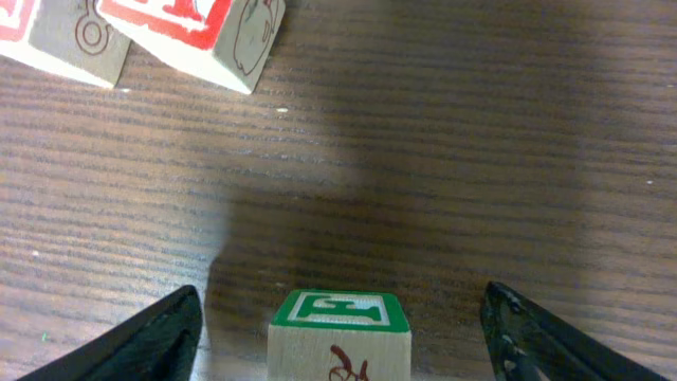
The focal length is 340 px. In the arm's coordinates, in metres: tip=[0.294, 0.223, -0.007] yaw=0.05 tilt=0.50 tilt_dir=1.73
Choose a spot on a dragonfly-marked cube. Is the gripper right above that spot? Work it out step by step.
Dragonfly-marked cube: at (340, 333)
Going straight down, the gripper lands at: (334, 315)
Error right in the picture ~ 0.003 m
Error up in the picture ~ 0.003 m
Picture right, in the arm's axes = (cos(yaw), sin(yaw)) = (cos(0.05), sin(0.05)) = (0.999, 0.050)
Picture up, in the arm's axes = (-sin(yaw), cos(yaw)) = (-0.050, 0.999)
Move = error right * picture right + error up * picture up = 0.003 * (0.999, 0.050) + 0.003 * (-0.050, 0.999) = (0.003, 0.003) m
Goal = tip + move = (0.294, 0.223) + (0.003, 0.003) = (0.297, 0.226) m
Distance to move = sqrt(0.003**2 + 0.003**2) = 0.004 m
Lined up (within 0.02 m)? 0.004 < 0.02, so yes
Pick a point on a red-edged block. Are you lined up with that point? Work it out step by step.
Red-edged block: at (57, 36)
Going straight down, the gripper lands at: (334, 315)
Error right in the picture ~ -0.070 m
Error up in the picture ~ 0.073 m
Picture right, in the arm's axes = (cos(yaw), sin(yaw)) = (cos(0.05), sin(0.05)) = (0.999, 0.050)
Picture up, in the arm's axes = (-sin(yaw), cos(yaw)) = (-0.050, 0.999)
Move = error right * picture right + error up * picture up = -0.070 * (0.999, 0.050) + 0.073 * (-0.050, 0.999) = (-0.074, 0.069) m
Goal = tip + move = (0.294, 0.223) + (-0.074, 0.069) = (0.220, 0.292) m
Distance to move = sqrt((-0.074)**2 + 0.069**2) = 0.101 m
Lined up (within 0.02 m)? 0.101 >= 0.02, so no
